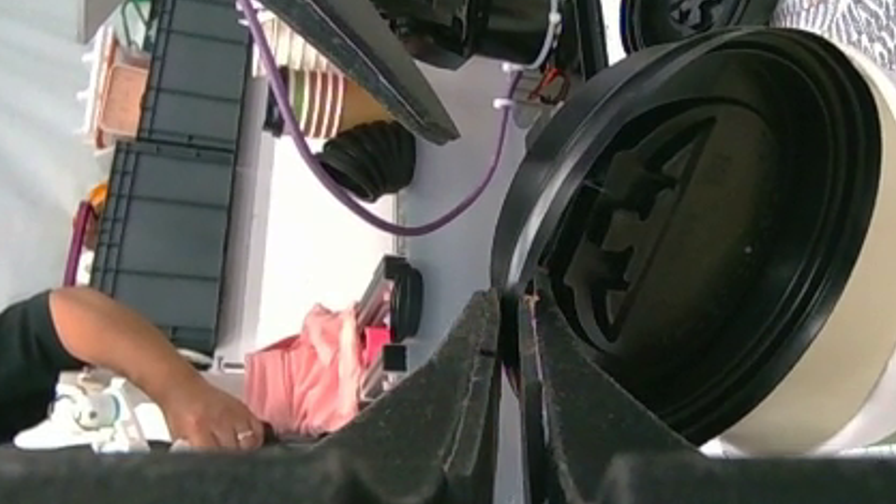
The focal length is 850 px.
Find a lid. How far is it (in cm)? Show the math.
Position in the image: (687, 209)
Endpoints: (577, 94), (835, 303)
Size in the image = √((835 − 577)² + (303 − 94)²) = 332 px
Actual size ≈ 5.7 cm
Distance = focal length × actual size / size in the image = 850 × 5.7 / 332 = 14.6 cm
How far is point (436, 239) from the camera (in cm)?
86.9
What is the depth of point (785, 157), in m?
0.153
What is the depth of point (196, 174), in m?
2.451
